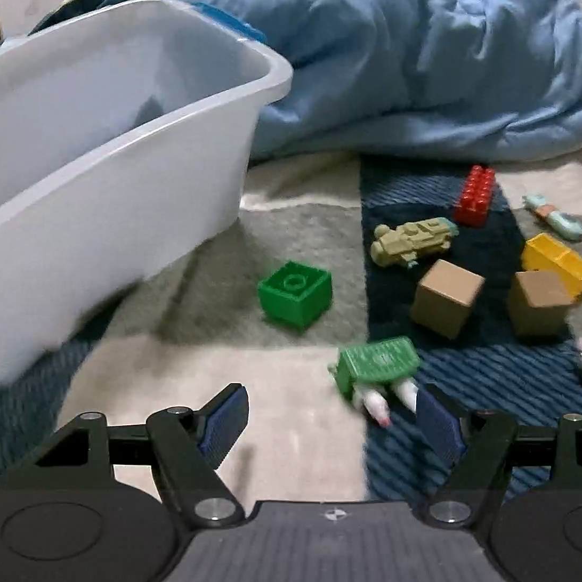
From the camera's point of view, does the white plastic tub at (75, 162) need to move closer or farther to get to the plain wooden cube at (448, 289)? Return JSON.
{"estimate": "farther"}
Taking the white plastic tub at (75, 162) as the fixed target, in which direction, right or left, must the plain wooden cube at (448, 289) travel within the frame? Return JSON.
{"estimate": "left"}
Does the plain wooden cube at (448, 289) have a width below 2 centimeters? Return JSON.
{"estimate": false}
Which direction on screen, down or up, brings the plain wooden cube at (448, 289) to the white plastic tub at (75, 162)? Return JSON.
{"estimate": "up"}
